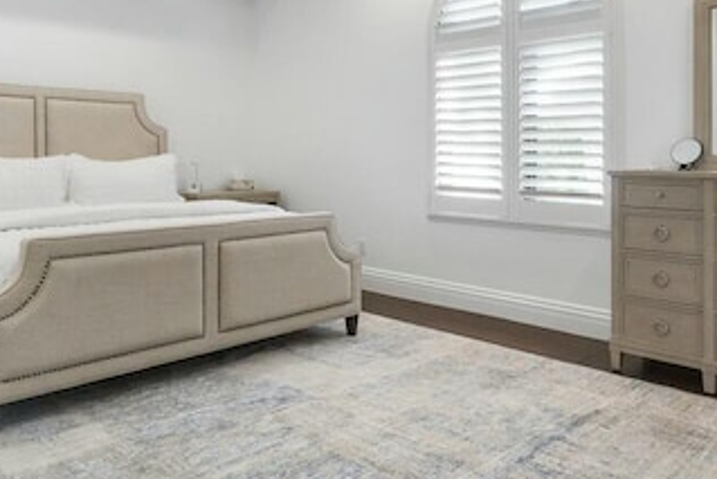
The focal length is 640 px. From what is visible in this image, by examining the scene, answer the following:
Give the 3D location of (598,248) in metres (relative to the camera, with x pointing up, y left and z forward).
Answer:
(-0.04, -1.41, 3.89)

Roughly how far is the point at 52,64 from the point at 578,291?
4.08 metres

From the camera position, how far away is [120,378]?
3161 millimetres

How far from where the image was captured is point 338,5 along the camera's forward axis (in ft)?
17.0

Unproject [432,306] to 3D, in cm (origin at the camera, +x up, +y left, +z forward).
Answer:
(-47, -52, 476)

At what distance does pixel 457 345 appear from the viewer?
3.79 meters

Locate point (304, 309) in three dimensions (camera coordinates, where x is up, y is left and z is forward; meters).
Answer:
(-0.38, 0.31, 3.68)

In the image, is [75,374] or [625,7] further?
[625,7]

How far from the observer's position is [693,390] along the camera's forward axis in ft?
10.4

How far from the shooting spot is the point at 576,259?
4006mm

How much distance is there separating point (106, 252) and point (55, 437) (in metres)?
0.74

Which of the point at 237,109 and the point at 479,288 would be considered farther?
the point at 237,109

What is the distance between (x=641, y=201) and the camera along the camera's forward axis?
3245mm

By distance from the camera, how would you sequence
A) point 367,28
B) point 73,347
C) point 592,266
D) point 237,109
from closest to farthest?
point 73,347 < point 592,266 < point 367,28 < point 237,109

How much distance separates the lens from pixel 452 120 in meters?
4.51

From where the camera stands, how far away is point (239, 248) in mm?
3332

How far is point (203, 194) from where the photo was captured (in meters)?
5.37

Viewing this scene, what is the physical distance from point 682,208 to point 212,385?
237 centimetres

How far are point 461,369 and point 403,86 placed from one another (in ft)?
7.61

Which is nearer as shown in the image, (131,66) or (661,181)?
(661,181)

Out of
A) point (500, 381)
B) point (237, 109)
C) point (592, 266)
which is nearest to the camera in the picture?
point (500, 381)

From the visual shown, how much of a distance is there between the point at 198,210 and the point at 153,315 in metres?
1.10

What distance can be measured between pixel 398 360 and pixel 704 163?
189 centimetres
